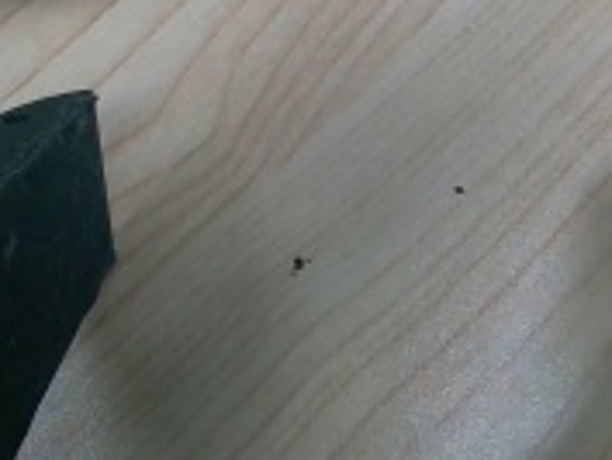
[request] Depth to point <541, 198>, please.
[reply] 4.2 inches
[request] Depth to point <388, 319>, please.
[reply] 4.0 inches
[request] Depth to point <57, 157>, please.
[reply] 3.2 inches
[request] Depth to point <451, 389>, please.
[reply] 3.9 inches
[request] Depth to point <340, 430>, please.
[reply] 3.8 inches
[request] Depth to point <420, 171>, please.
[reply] 4.2 inches
